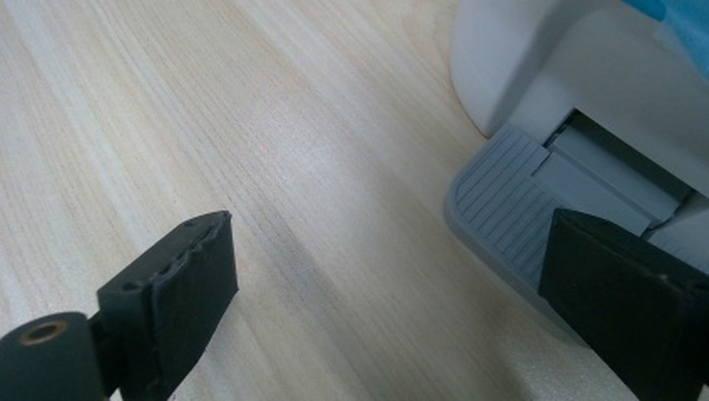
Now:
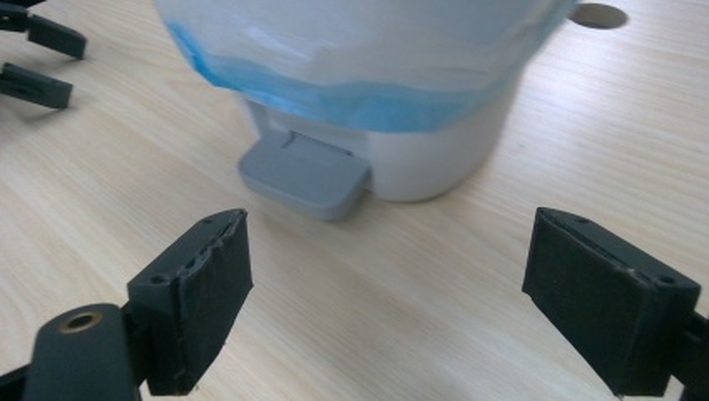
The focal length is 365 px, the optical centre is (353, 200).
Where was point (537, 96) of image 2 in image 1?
out of view
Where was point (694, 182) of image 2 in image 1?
out of view
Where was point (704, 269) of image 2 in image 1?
out of view
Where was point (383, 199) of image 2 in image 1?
hidden
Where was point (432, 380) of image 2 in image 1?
out of view
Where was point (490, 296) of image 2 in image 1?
out of view
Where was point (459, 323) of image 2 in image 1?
out of view
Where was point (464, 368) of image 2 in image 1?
out of view
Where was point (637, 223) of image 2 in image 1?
out of view
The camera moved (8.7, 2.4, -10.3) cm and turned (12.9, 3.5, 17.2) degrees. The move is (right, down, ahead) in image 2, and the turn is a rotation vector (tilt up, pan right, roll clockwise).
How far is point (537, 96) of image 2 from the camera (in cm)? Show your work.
In image 1: out of view, so can't triangulate
Estimated depth ≈ 26.8 cm
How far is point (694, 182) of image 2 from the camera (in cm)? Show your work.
In image 1: out of view, so can't triangulate
Estimated depth ≈ 21.2 cm
